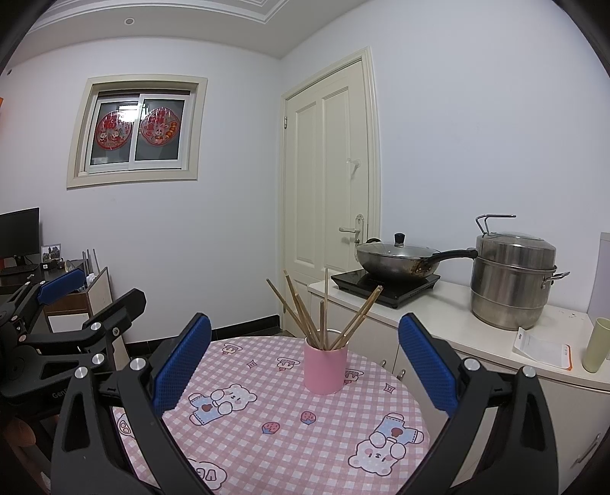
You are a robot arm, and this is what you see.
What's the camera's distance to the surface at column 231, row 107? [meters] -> That's 1.573 meters.
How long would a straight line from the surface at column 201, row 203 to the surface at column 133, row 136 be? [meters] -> Around 0.787 meters, point to point.
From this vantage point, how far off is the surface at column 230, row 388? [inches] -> Roughly 15.4 inches from the viewpoint.
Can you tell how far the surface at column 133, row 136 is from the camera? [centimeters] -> It's 125.6 centimeters away.
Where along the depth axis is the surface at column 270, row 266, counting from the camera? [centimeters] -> Its depth is about 196.4 centimeters.
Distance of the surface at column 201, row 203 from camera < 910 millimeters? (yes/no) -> No.
